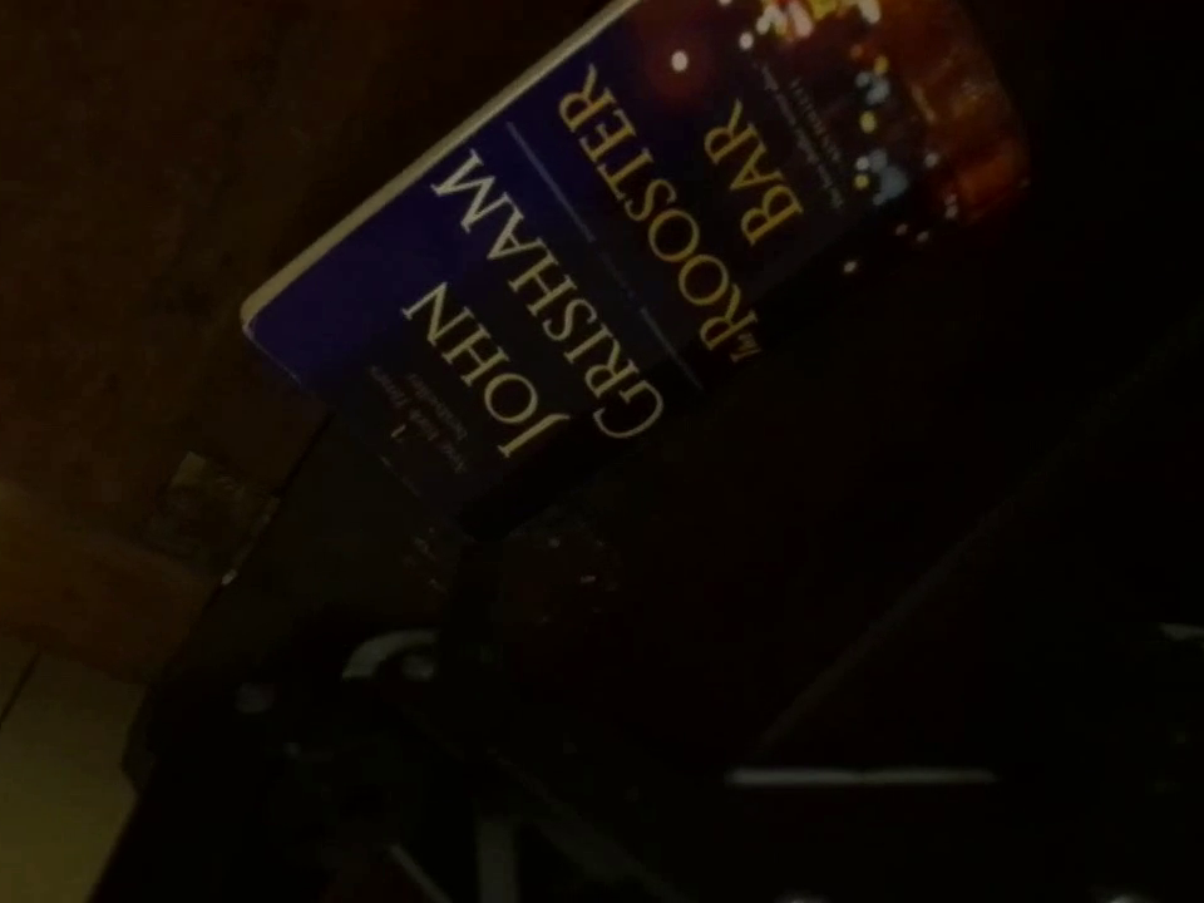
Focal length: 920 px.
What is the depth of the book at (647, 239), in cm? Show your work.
Actual size ≈ 9.9 cm
Opposite edges: (535, 67), (733, 371)
Size in the image = √((733 − 535)² + (371 − 67)²) = 363 px
Distance = focal length × actual size ÷ size in the image = 920 × 9.9 ÷ 363 = 25.1 cm
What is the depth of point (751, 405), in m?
0.310
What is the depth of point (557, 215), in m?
0.238
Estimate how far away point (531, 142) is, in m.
0.228
